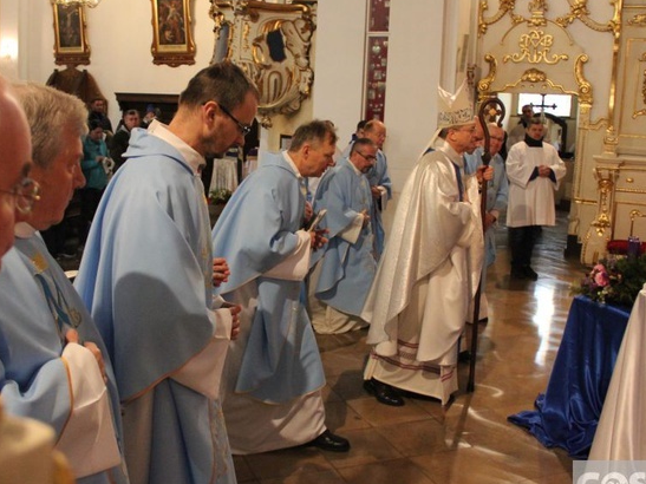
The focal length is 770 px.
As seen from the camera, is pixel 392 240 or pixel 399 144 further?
pixel 399 144

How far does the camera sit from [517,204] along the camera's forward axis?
8782 millimetres

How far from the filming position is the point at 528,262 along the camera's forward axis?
8.86 meters

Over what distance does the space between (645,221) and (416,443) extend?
6.45 metres

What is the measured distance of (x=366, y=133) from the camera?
22.5 ft

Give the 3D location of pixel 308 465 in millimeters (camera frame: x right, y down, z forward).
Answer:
(-71, 1101, 3801)

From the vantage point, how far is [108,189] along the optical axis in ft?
7.68

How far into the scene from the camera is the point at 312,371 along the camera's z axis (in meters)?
3.93

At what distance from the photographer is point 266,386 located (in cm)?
385

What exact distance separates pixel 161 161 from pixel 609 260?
2.55 meters

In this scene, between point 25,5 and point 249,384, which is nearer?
point 249,384

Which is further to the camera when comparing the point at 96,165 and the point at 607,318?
the point at 96,165

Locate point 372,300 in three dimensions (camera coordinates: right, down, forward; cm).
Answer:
(36, 42, 561)

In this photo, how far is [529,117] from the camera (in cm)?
980

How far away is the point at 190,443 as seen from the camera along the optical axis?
226 cm

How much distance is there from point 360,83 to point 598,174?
3.41m

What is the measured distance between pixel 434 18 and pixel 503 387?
407 cm

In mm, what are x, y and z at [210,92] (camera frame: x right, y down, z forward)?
(-355, -473, 2401)

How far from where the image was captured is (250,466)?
3.75m

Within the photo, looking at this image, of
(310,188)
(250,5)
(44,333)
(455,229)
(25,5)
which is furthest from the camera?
(25,5)

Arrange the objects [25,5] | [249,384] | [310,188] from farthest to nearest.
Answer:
1. [25,5]
2. [310,188]
3. [249,384]

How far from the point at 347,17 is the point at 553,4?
3467mm

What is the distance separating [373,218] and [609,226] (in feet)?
12.8
